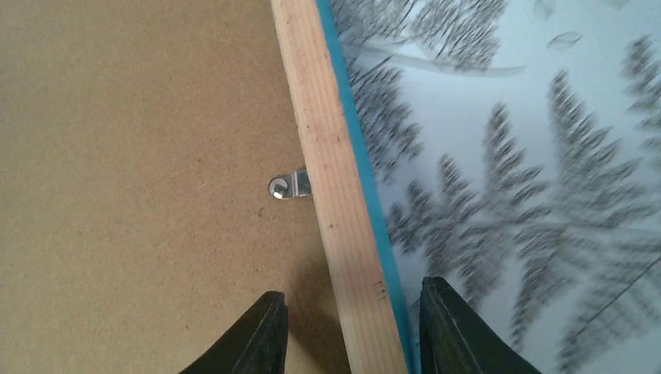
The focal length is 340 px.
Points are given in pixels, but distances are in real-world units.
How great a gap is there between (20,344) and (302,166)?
139 millimetres

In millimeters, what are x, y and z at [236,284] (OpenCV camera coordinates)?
(-32, 32, 113)

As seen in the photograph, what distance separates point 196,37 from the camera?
126 millimetres

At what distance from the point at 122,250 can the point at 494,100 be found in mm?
140

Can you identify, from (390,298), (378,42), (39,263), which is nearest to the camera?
(390,298)

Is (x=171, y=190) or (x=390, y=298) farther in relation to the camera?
(x=171, y=190)

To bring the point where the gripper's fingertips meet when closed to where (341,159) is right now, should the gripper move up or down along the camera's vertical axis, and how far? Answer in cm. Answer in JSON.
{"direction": "up", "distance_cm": 4.2}

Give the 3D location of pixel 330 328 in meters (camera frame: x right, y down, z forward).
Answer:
(-0.001, 0.043, 0.103)

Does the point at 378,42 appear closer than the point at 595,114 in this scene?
No

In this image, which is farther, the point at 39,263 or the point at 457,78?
the point at 39,263

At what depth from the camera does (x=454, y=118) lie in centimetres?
10.1

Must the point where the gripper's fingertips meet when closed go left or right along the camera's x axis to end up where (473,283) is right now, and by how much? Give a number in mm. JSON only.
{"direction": "right", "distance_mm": 39}

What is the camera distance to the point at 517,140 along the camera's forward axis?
0.095 metres

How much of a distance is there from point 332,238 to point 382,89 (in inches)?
2.09

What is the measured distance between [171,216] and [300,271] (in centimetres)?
5.4

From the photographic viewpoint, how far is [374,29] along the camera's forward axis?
11.3 cm

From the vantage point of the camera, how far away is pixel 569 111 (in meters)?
0.092

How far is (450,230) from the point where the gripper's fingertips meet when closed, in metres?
0.040

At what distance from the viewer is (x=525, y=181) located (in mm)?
94

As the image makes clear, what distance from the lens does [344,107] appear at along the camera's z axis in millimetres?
94

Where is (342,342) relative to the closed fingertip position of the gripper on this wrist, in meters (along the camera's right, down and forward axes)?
(0.001, 0.013, 0.007)

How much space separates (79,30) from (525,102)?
0.591 ft

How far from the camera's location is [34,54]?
15.3cm

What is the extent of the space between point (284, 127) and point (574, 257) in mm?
93

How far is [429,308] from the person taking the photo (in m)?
0.077

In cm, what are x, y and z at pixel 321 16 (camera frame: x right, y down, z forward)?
(-0.3, -5.2, 9.9)

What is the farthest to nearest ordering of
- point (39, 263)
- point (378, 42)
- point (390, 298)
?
point (39, 263) > point (378, 42) > point (390, 298)
